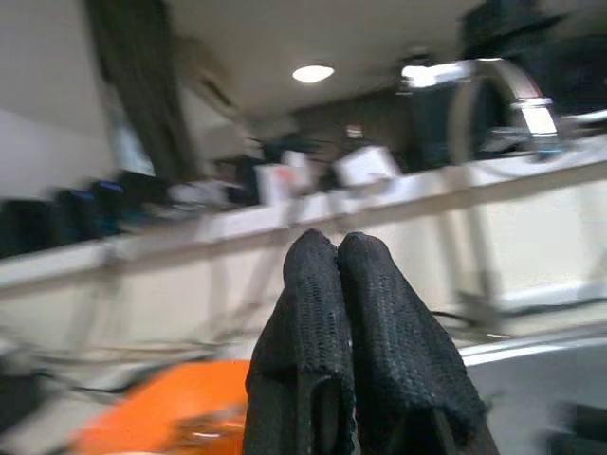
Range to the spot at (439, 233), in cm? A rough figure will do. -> The scene depth at the spot at (439, 233) is 58 cm.
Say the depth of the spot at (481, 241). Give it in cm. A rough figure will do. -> Seen from the camera, the spot at (481, 241) lies at a depth of 51 cm.
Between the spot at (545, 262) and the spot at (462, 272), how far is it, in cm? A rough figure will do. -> In the real scene, the spot at (462, 272) and the spot at (545, 262) are separated by 12 cm, point to point.
